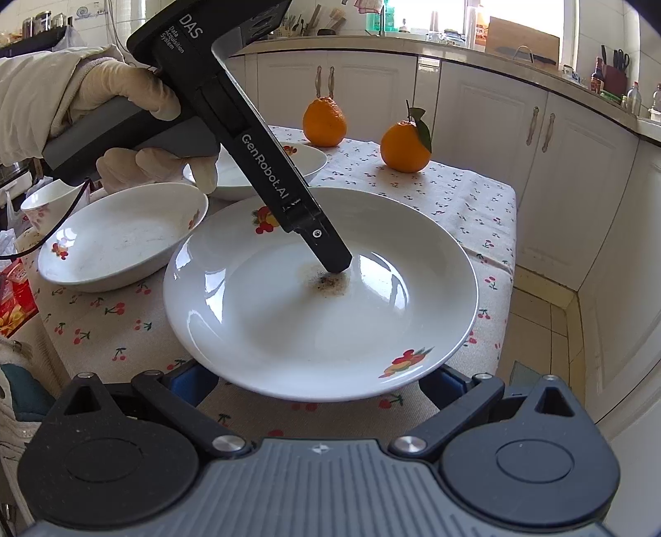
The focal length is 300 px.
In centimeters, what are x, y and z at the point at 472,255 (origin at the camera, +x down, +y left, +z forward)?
(-2.7, -14.8, 27.4)

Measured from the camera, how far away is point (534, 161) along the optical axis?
797 millimetres

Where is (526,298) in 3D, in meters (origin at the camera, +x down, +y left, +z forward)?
(0.060, -0.826, 1.029)

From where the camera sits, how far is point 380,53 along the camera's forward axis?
87.4 cm

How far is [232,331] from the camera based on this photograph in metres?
0.15

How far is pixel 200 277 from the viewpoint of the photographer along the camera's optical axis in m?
0.16

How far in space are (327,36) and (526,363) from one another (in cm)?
135.1

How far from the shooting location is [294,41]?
966 millimetres

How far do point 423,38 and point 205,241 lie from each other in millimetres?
1576

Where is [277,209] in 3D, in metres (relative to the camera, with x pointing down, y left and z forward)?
(-0.035, 0.020, 0.141)

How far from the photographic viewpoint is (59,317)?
18.3cm

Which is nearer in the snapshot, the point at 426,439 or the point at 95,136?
the point at 426,439

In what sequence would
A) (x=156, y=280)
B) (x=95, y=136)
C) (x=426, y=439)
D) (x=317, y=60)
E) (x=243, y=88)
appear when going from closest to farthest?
(x=426, y=439), (x=95, y=136), (x=156, y=280), (x=317, y=60), (x=243, y=88)

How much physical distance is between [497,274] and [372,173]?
0.25 m

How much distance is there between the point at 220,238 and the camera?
18.7 centimetres

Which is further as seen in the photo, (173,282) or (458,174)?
(458,174)

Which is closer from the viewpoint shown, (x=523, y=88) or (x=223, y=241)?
(x=223, y=241)

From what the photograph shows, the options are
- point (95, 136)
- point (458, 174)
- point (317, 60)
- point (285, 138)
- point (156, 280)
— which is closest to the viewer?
point (95, 136)

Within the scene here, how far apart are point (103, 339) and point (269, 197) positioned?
15.5cm

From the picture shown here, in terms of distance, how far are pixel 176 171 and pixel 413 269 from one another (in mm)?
156

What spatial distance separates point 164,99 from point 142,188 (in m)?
0.22

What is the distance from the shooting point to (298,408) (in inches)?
6.05

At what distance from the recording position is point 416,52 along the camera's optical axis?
78.2cm
